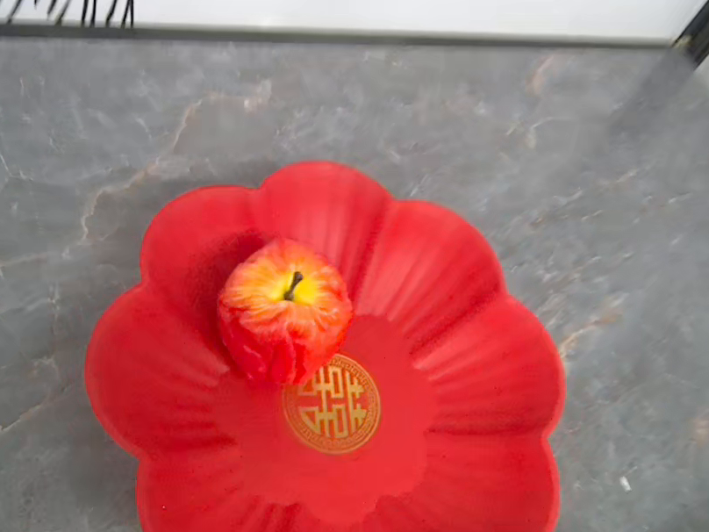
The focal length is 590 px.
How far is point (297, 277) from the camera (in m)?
0.298
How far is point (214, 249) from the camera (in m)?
0.333
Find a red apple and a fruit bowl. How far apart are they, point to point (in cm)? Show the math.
Red apple: at (282, 305), depth ~ 29.3 cm
Fruit bowl: at (365, 487), depth ~ 33.3 cm
Difference across the image ~ 10.2 cm
Depth difference = 33.3 - 29.3 = 4.0 cm
Straight-line distance = sqrt(difference across the image**2 + depth difference**2) = sqrt(10.2**2 + 4.0**2) = 11.0 cm
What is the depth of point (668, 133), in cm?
57.4
